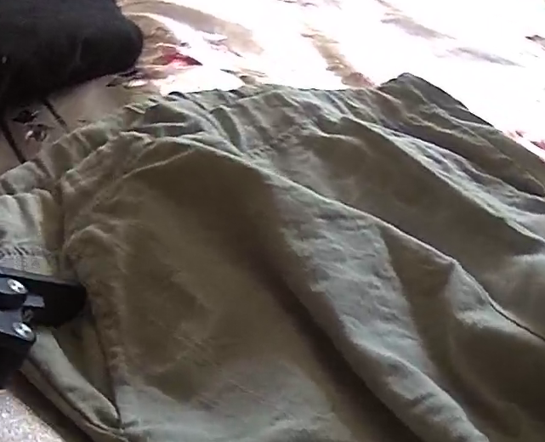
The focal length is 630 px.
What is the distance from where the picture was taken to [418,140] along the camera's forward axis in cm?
37.9

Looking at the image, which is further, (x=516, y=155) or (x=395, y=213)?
(x=516, y=155)

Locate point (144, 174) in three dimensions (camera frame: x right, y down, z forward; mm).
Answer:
(-52, -20, 255)

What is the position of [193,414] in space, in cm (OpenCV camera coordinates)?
(-2.5, 6.0, 19.0)

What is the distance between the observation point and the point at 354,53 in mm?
532

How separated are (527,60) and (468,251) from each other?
1.294ft

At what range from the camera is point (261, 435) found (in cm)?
17.4

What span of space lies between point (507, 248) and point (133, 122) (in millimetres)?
188

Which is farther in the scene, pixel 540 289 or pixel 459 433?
pixel 540 289

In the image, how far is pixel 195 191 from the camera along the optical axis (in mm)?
247

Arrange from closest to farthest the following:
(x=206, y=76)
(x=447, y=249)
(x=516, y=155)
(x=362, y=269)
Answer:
1. (x=362, y=269)
2. (x=447, y=249)
3. (x=516, y=155)
4. (x=206, y=76)

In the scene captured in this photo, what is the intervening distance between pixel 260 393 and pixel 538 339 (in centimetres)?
9.9

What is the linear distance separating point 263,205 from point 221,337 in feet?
0.175

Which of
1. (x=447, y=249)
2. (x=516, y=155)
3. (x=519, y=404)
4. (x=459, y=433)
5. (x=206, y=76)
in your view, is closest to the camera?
(x=459, y=433)

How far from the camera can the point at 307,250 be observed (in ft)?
0.736

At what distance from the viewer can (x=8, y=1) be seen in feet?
1.272

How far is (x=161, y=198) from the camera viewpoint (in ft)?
0.817

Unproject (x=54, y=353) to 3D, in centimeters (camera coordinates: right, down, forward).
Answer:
(-7.3, 4.2, 19.9)

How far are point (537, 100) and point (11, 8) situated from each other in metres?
0.412

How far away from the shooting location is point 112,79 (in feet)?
1.320

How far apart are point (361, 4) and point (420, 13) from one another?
6.4cm

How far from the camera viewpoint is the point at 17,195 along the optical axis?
281mm

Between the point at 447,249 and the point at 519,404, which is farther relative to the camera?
the point at 447,249
